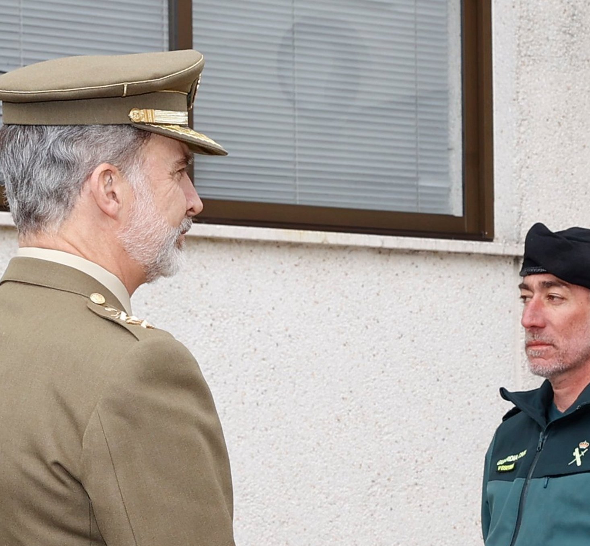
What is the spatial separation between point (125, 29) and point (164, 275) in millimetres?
2236

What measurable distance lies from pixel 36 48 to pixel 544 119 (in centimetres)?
201

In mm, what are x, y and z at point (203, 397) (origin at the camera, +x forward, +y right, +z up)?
(1475, -128, -174)

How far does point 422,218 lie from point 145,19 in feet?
4.28

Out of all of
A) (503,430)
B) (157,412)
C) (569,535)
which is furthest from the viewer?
(503,430)

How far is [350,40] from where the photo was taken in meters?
4.17

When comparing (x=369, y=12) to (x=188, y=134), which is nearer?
(x=188, y=134)

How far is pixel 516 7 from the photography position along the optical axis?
4.27 metres

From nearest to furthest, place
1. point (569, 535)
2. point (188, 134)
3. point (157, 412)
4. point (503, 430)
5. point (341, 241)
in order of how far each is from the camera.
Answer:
point (157, 412), point (188, 134), point (569, 535), point (503, 430), point (341, 241)

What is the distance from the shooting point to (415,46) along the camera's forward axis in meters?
4.31

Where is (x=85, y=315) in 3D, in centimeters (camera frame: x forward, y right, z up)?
(153, -30, -6)

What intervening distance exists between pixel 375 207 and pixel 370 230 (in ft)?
0.54

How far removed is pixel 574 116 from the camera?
4331mm

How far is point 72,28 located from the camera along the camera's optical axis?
3661mm

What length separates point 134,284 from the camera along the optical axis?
1694 millimetres

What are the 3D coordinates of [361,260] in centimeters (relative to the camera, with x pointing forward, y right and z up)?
(390, 24, 4)

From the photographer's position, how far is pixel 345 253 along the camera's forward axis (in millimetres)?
3875

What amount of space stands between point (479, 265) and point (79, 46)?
170 cm

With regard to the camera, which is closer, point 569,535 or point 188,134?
point 188,134

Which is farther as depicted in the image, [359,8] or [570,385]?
[359,8]

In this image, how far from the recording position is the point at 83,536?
140cm

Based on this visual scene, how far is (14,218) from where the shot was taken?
1.67 m

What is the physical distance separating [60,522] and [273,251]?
239 cm
